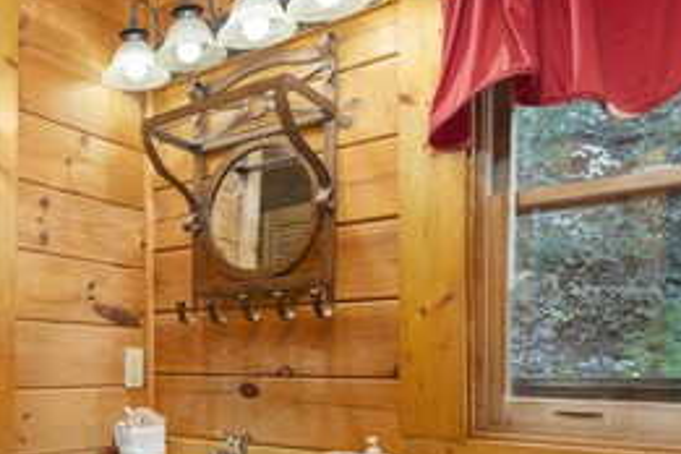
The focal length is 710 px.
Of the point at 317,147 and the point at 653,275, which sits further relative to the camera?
the point at 317,147

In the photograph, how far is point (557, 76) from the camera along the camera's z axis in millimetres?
1551

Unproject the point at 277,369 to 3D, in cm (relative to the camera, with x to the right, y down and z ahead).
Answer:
(-16, 36, 179)

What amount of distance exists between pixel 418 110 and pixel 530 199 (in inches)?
12.0

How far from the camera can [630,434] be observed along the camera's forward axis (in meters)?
1.49

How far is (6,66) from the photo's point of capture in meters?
1.68

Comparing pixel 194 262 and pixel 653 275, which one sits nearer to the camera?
pixel 653 275

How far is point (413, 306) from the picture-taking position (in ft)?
5.36

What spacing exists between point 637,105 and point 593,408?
0.57 metres

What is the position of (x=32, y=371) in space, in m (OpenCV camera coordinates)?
(-0.77, 0.36, 1.63)

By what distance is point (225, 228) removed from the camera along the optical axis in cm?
189

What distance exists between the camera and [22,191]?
1683 mm

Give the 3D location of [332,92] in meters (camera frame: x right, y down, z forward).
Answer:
(-0.04, -0.31, 1.83)

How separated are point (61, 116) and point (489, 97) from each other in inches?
40.9

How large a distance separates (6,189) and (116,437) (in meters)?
0.72

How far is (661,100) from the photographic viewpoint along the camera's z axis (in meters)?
1.45

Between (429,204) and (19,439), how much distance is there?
110cm

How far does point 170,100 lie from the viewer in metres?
2.10

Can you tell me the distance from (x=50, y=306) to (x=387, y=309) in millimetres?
836

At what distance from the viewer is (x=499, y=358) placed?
5.34 ft
